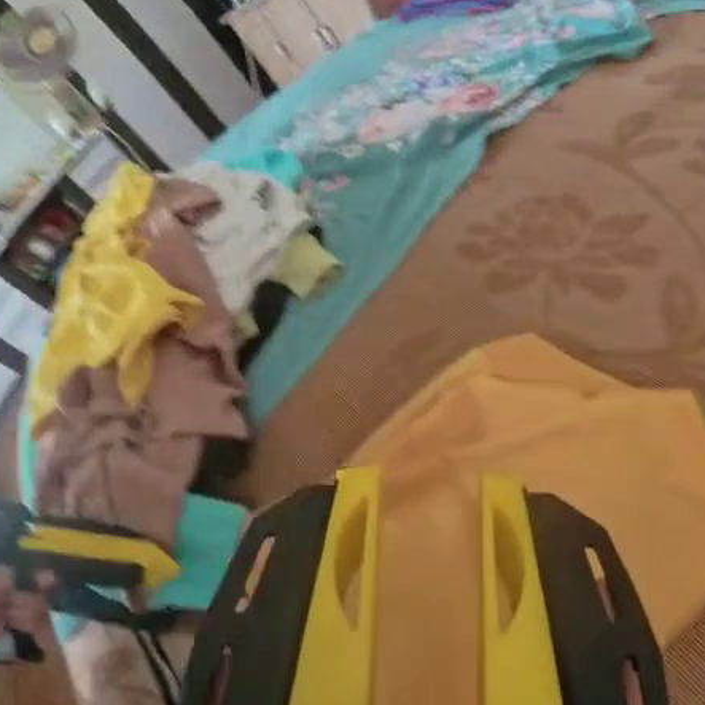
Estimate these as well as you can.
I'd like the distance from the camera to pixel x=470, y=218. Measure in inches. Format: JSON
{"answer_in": 22}
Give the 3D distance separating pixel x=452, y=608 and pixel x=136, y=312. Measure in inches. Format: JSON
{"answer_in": 18}
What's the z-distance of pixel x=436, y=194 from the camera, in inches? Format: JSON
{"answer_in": 25}
